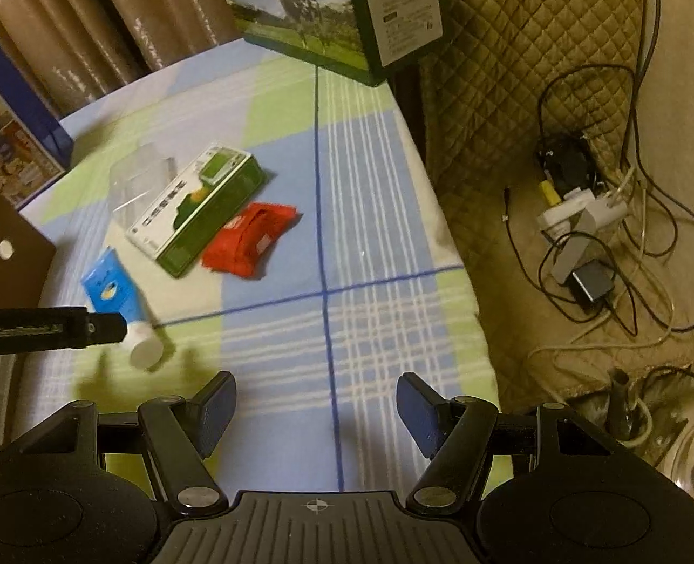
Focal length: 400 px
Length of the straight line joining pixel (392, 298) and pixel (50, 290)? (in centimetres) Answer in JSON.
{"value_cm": 33.8}
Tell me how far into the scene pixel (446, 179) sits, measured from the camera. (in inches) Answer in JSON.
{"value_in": 26.0}
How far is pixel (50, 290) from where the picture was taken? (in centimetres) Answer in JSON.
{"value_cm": 33.0}
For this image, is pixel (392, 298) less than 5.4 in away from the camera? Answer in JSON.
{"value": false}
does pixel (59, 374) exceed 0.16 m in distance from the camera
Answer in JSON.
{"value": true}
